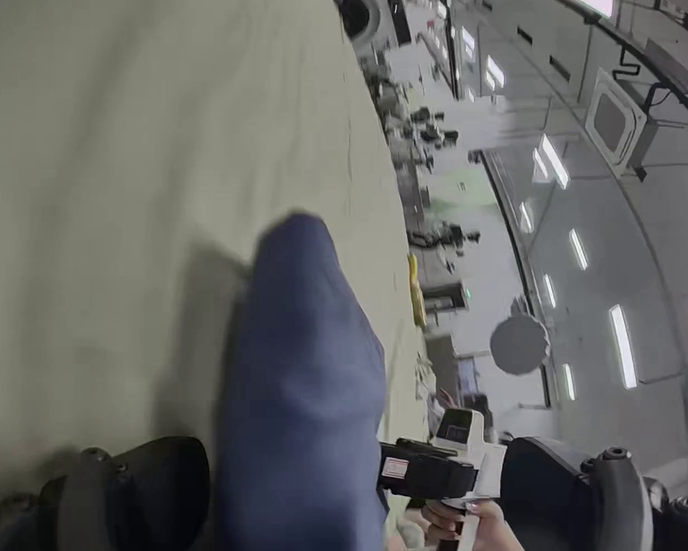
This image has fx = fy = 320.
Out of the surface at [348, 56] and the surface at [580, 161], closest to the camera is the surface at [348, 56].
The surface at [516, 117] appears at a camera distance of 6.22 m.
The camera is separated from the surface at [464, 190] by 5.64 m.
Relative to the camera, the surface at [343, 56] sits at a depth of 0.53 m.
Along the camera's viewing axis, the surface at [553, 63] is 6.02 m out.
